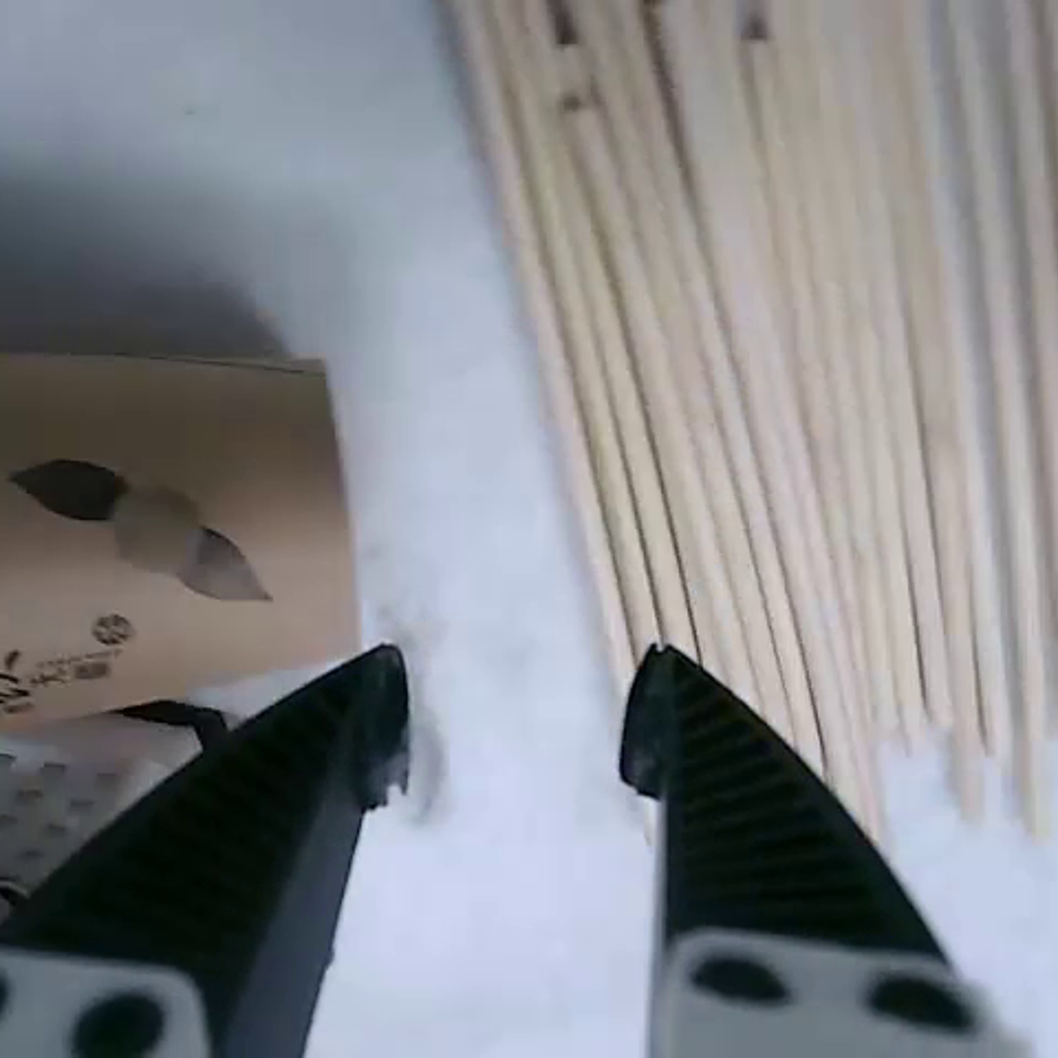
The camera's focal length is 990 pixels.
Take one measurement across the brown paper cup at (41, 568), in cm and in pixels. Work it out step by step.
True size ≈ 5.7 cm
Edge pixels: (41, 355), (41, 719)
Size in pixels = 719 - 355 = 364 px
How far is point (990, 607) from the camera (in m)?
0.216
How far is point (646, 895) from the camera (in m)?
0.241
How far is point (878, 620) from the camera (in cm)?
21.6
